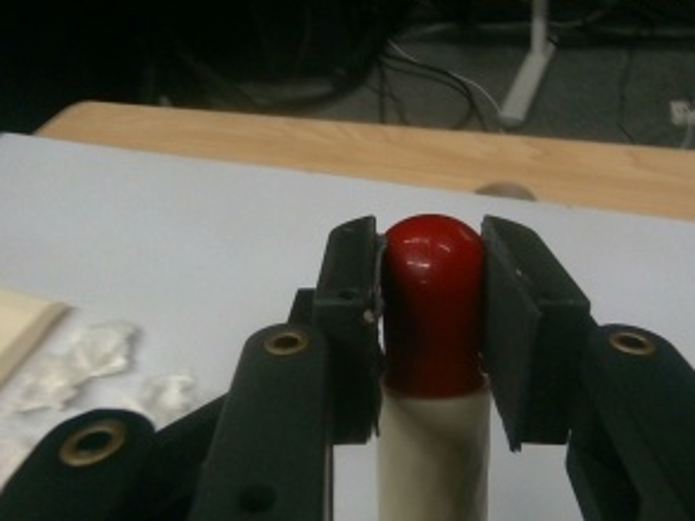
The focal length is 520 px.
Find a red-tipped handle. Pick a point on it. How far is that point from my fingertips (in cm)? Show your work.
Where the fingertips would meet: pixel (418, 275), depth: about 11.2 cm
Red-tipped handle: pixel (431, 262), depth: about 8.8 cm
Forward = object depth - fingertip depth = 8.8 - 11.2 = -2.4 cm
Right of the fingertips: about 0.0 cm
Down from the fingertips: about -0.4 cm
Total distance = sqrt(forward^2 + right^2 + down^2) = sqrt((-2.4)^2 + 0.0^2 + (-0.4)^2) = 2.4 cm
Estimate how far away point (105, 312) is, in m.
0.352
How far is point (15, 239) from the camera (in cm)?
42.8
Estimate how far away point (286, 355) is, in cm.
6.8
